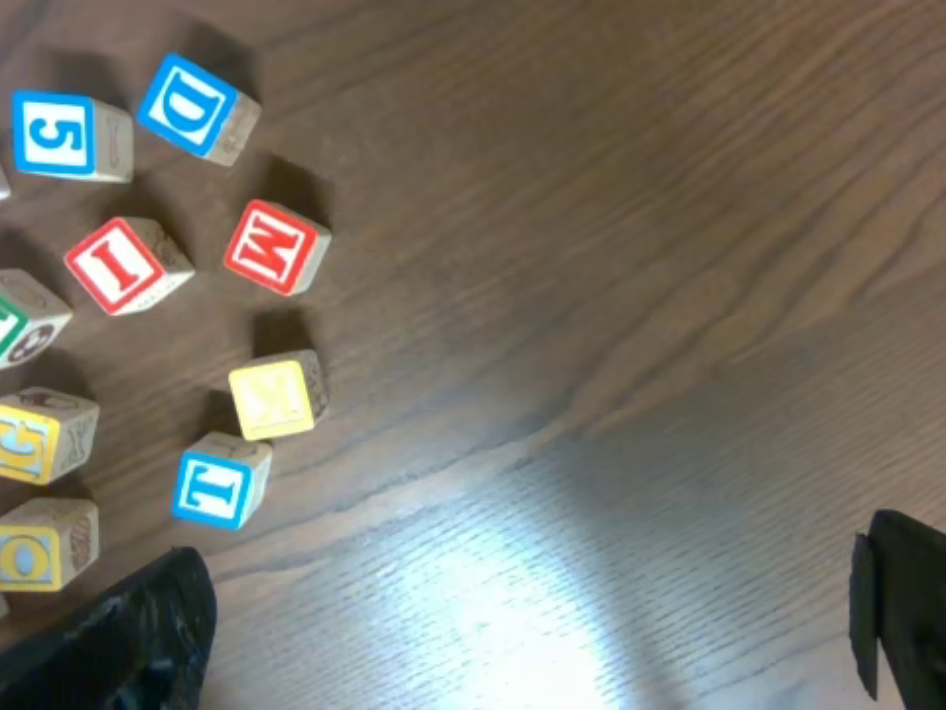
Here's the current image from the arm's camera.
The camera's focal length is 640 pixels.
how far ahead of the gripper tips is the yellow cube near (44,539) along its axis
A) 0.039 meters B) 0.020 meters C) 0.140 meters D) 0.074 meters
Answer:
C)
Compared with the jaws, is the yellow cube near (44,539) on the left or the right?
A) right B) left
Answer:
B)
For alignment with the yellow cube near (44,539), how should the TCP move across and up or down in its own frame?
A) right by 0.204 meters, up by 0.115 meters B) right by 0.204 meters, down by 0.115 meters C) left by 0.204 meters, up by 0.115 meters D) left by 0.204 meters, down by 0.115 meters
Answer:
D)
